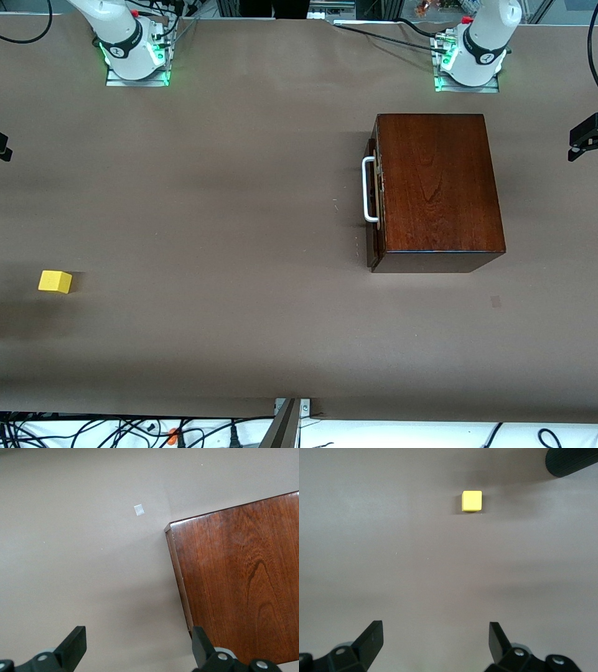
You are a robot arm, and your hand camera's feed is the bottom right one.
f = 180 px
Edge to edge, how wide is the block near (472, 500) in centimeters?
Around 5.5 cm across.
Distance of the block near (472, 500) from the lens in centimeters?
I'd say 47.9 cm.
